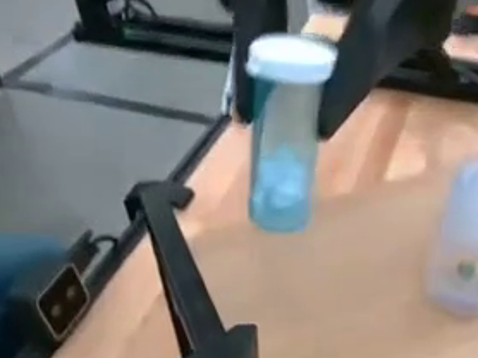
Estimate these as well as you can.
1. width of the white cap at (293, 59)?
2.5 centimetres
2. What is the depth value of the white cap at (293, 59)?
16.2 centimetres
